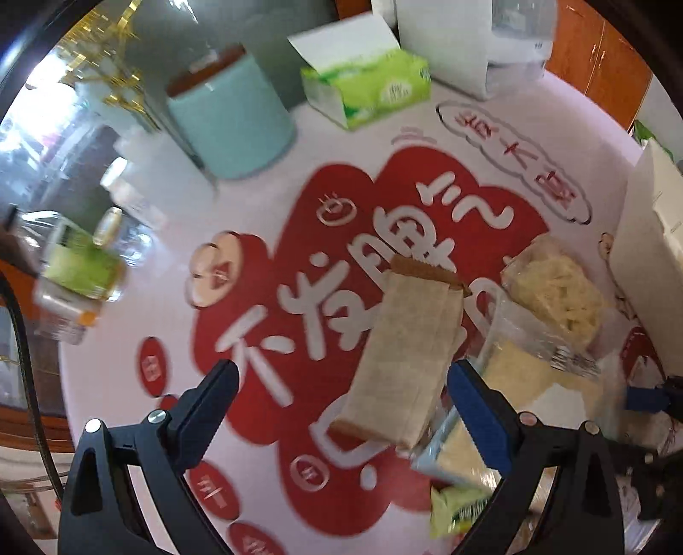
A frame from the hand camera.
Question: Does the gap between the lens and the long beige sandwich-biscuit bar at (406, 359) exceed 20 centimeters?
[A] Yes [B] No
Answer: B

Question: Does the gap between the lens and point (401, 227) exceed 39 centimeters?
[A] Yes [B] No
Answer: B

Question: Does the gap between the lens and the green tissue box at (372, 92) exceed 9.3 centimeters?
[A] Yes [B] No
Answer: A

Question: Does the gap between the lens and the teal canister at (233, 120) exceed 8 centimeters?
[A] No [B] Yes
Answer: B

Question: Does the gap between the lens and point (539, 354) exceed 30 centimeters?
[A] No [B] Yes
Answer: A

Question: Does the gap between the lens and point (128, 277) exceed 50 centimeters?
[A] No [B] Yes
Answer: A

